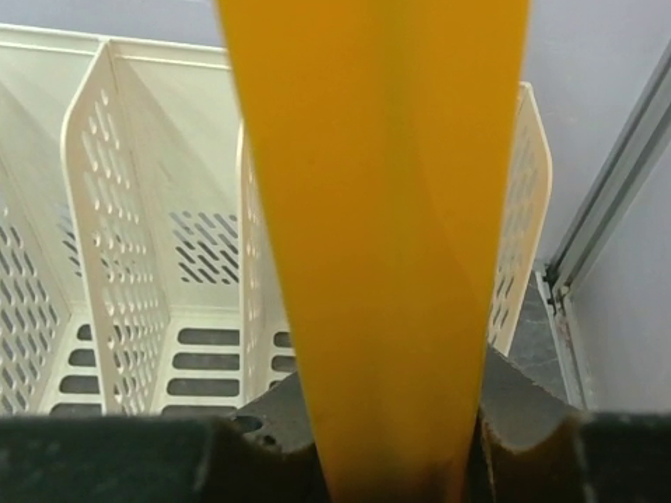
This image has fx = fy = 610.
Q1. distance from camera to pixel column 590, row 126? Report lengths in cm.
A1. approx. 51.0 centimeters

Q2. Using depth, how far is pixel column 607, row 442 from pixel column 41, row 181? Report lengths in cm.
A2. approx. 44.4 centimeters

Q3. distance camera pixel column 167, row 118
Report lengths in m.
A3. approx. 0.379 meters

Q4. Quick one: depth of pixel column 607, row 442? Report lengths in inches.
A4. approx. 1.3 inches

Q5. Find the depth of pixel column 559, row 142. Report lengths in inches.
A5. approx. 20.6 inches

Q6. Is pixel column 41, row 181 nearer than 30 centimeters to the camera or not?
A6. no

